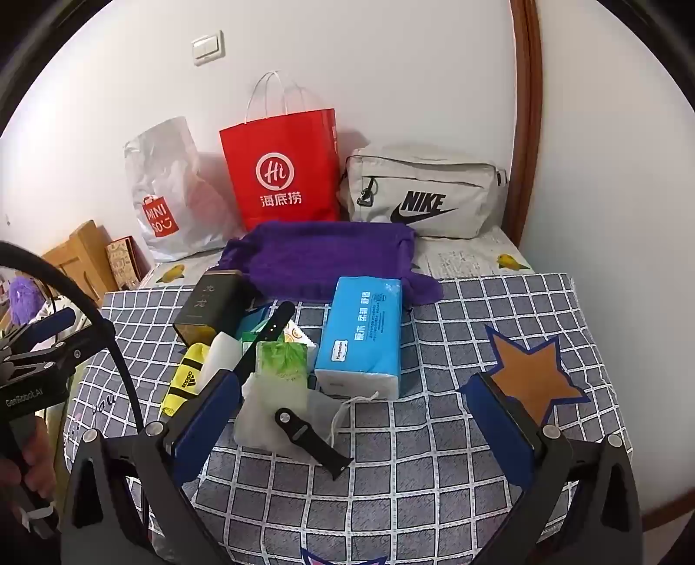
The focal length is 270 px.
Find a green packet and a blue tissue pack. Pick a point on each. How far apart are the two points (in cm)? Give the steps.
Green packet: at (281, 360), depth ≈ 27.5 cm
Blue tissue pack: at (358, 361), depth ≈ 27.1 cm
Difference across the image ≈ 8.3 cm
Depth difference = 27.5 - 27.1 = 0.4 cm
Distance = sqrt(difference across the image^2 + depth difference^2) = sqrt(8.3^2 + 0.4^2) = 8.3 cm
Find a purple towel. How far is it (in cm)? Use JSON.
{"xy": [290, 260], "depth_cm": 51.7}
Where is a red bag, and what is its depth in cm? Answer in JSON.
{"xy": [281, 159], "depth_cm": 48.3}
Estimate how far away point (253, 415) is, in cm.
24.0
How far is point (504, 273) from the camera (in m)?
0.45
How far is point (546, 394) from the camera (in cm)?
25.9
